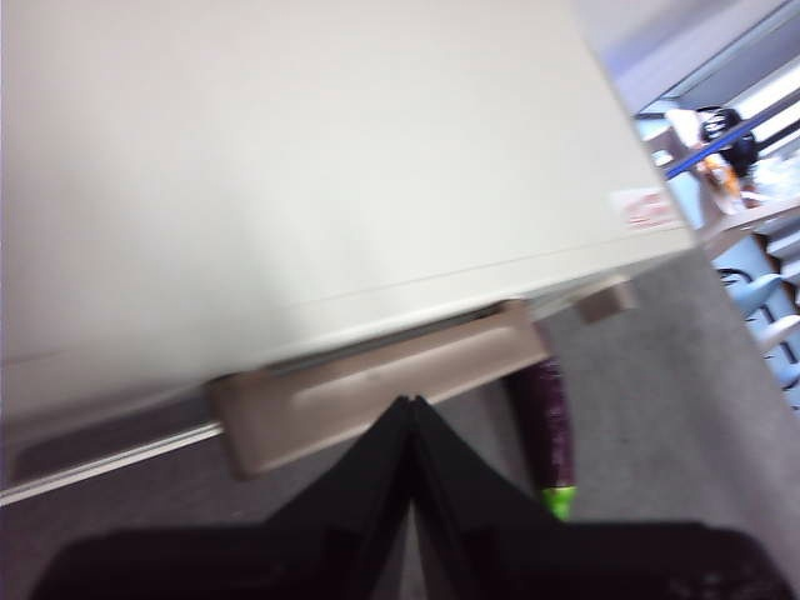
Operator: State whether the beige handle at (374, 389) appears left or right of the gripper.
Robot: left
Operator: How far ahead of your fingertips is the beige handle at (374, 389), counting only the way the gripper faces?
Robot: 5.1 centimeters
